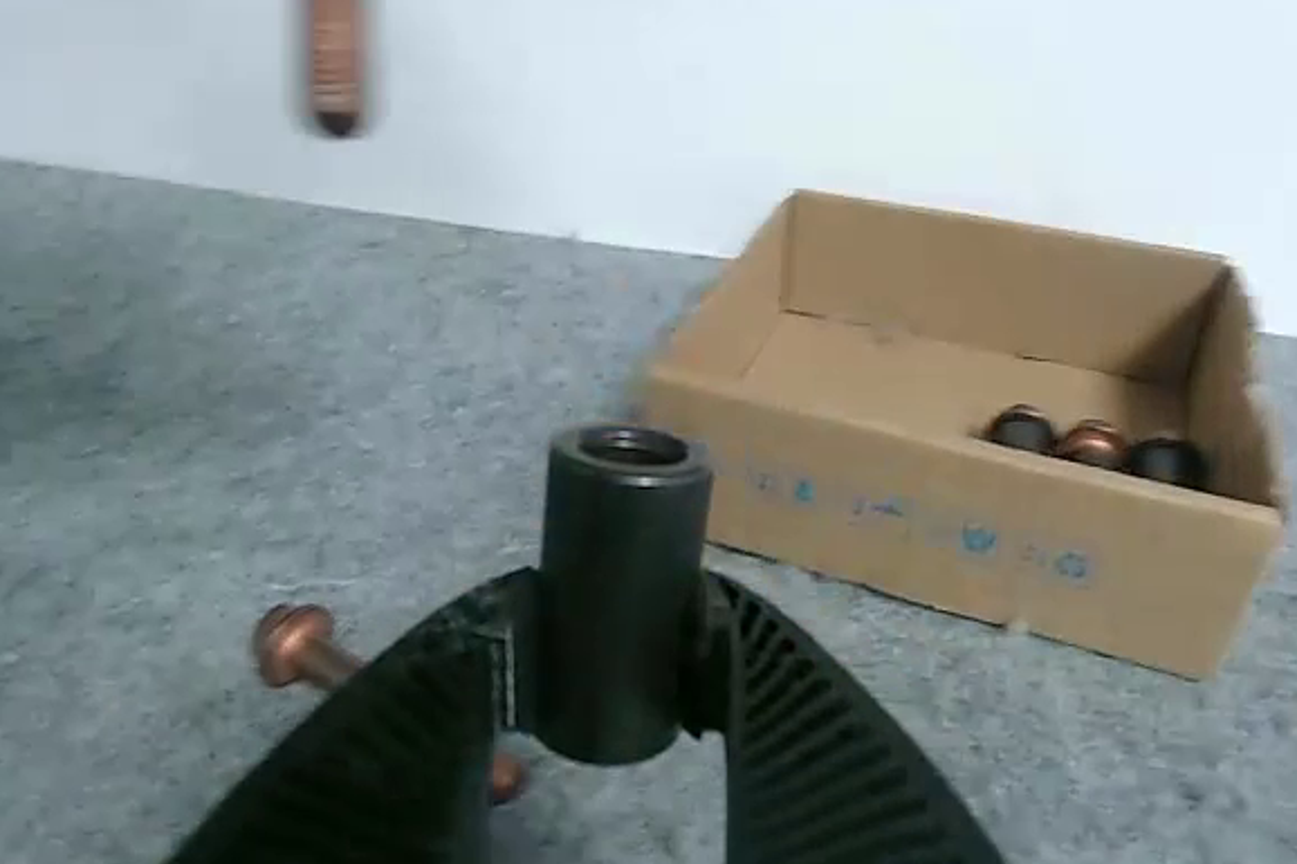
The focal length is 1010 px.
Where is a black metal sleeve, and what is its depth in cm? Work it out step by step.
Location: (622, 539)
Endpoints: (586, 761), (640, 426)
Apparent size = √((640 - 586)² + (761 - 426)²) = 339 px
True size ≈ 3.9 cm
Depth = focal length × true size / apparent size = 1010 × 3.9 / 339 = 11.6 cm
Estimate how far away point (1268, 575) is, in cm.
28.3
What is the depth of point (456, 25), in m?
0.449
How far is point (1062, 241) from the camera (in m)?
0.359
